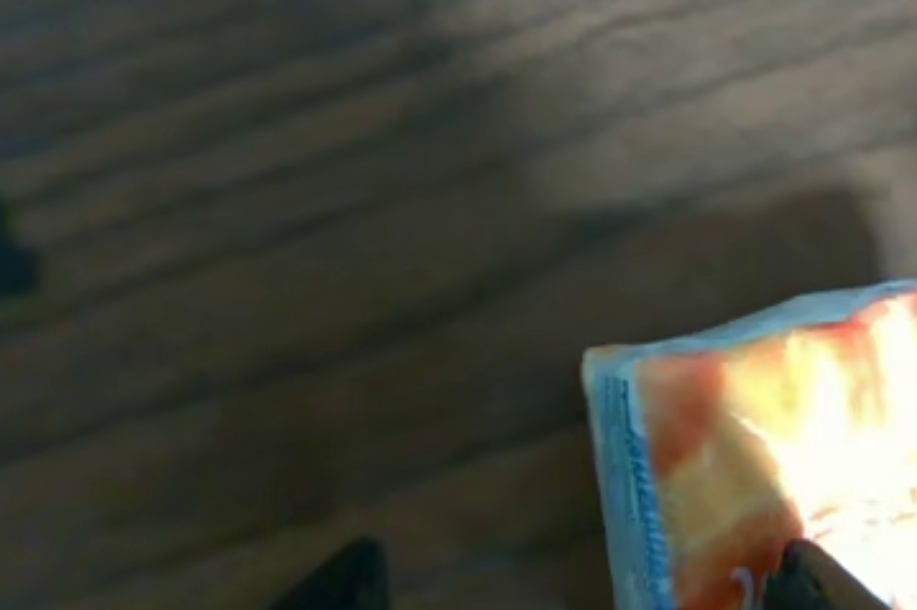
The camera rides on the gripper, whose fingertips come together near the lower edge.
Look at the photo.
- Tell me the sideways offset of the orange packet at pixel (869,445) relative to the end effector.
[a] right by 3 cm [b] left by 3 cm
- [a] right by 3 cm
